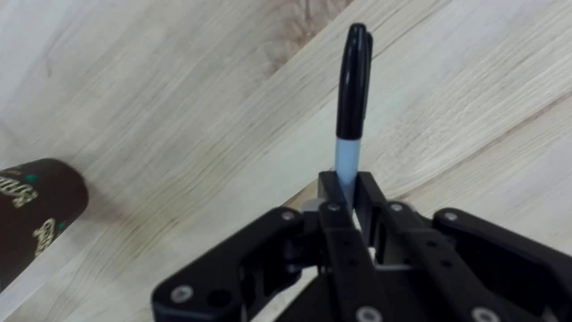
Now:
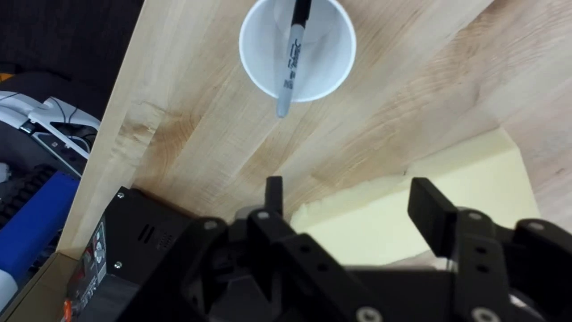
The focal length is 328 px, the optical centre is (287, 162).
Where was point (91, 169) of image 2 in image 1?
out of view
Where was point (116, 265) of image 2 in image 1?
out of view
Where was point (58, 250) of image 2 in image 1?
out of view
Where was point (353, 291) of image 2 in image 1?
on the gripper
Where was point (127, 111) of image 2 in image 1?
out of view
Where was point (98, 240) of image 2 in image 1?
out of view
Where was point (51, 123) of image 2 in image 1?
out of view
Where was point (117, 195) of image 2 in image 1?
out of view
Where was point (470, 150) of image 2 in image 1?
out of view
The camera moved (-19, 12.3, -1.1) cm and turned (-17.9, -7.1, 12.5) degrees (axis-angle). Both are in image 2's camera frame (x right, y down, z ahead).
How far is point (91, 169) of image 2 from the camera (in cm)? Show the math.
Same point in image 1: out of view, so can't triangulate
Estimated depth ≈ 51.7 cm
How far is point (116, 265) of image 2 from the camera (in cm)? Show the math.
Same point in image 1: out of view, so can't triangulate
Estimated depth ≈ 43.6 cm
